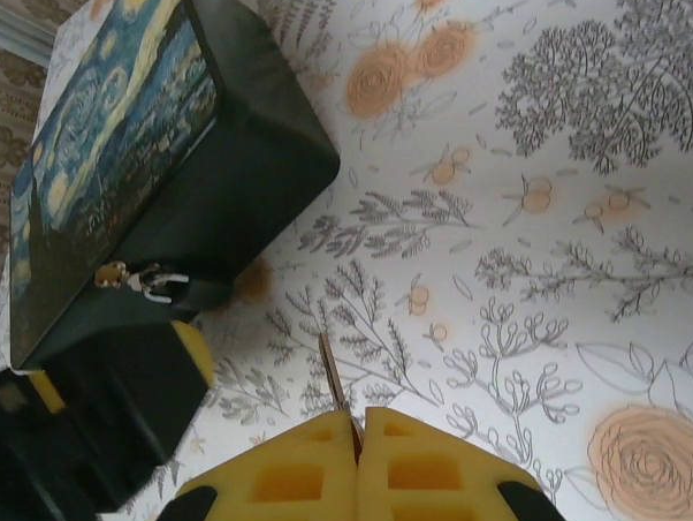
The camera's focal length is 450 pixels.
1. Depth to the spot at pixel <254, 168>, please. No need to be exact. Answer in a sentence.
The camera is separated from the spot at pixel <254, 168> by 23 cm.
2. am i right that the spot at pixel <386, 122> is further from camera than the spot at pixel <121, 415>
yes
3. What is the direct line distance between the spot at pixel <254, 168> and the spot at pixel <121, 415>? No need to be exact. Answer in a sentence.
From the spot at pixel <254, 168> to the spot at pixel <121, 415> it is 13 cm.
